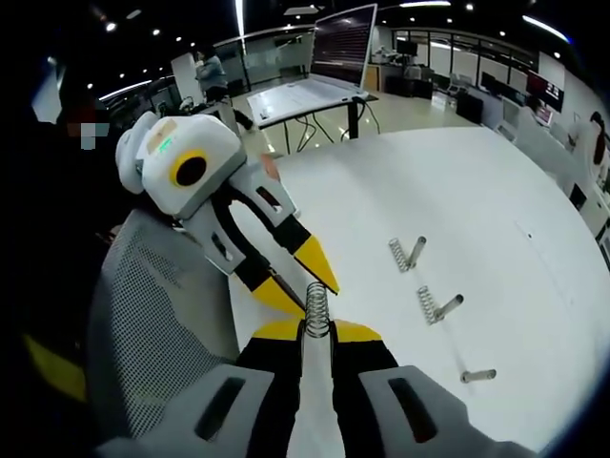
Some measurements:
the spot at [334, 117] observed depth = 2.716 m
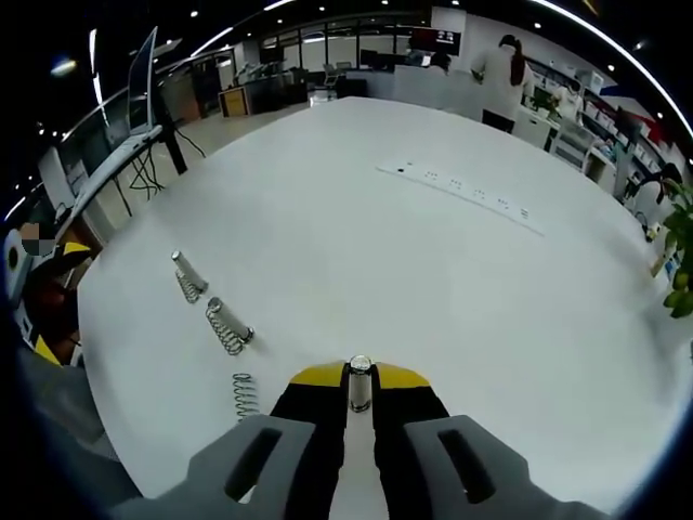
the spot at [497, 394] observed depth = 0.143 m
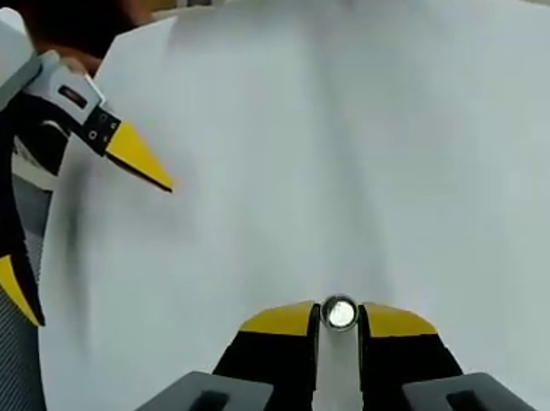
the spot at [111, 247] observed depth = 0.224 m
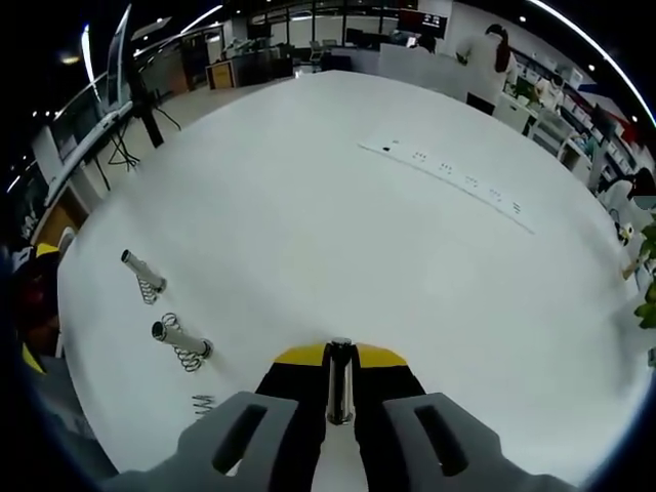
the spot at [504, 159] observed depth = 0.327 m
